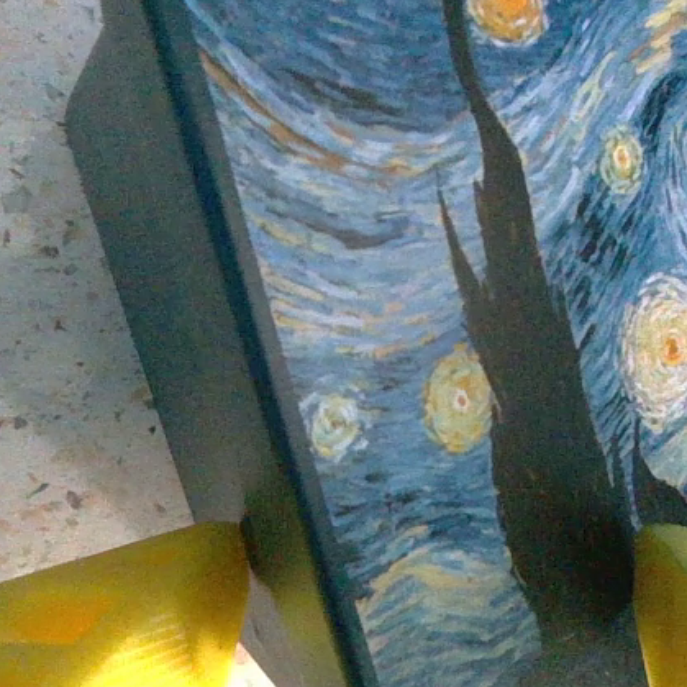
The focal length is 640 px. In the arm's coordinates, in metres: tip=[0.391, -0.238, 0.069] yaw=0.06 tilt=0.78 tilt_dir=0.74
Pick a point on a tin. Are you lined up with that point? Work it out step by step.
Tin: at (559, 259)
Going straight down, the gripper lands at: (436, 558)
Offset right in the image ≈ 0.007 m
Offset up in the image ≈ 0.043 m
Image right, in the arm's axes = (cos(yaw), sin(yaw)) = (cos(0.06), sin(0.06)) = (0.998, 0.060)
Image up, in the arm's axes = (-sin(yaw), cos(yaw)) = (-0.060, 0.998)
Move = offset right · image right + offset up · image up = 0.007 · (0.998, 0.060) + 0.043 · (-0.060, 0.998) = (0.004, 0.043) m
Goal = tip + move = (0.391, -0.238) + (0.004, 0.043) = (0.395, -0.195) m
Length of the move = √(0.004² + 0.043²) = 0.043 m
Lined up (within 0.02 m)? 0.043 ≥ 0.02, so no
